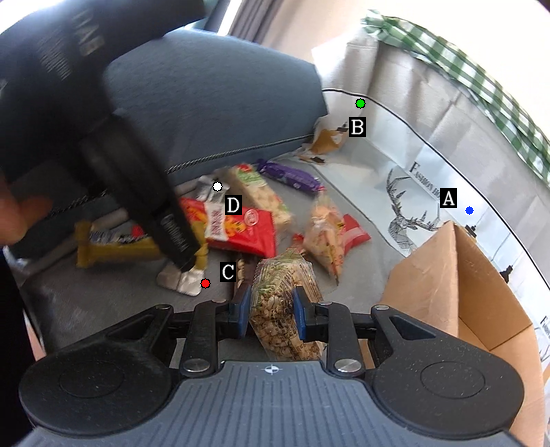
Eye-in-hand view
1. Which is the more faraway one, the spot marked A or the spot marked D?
the spot marked A
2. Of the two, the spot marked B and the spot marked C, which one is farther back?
the spot marked B
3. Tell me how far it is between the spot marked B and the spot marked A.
approximately 353 mm
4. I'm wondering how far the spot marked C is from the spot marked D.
approximately 135 mm
